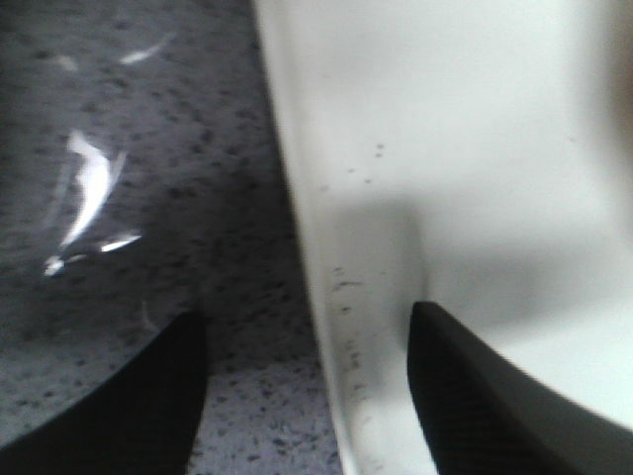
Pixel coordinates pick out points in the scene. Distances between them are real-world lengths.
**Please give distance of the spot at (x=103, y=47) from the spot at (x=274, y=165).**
0.04 m.

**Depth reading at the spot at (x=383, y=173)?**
0.12 m.

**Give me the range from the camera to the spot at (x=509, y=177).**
0.12 m.

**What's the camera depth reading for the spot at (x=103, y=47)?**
0.11 m.

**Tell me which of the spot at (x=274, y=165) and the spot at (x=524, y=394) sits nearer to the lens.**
The spot at (x=524, y=394).

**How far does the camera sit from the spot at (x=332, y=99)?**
0.11 m.

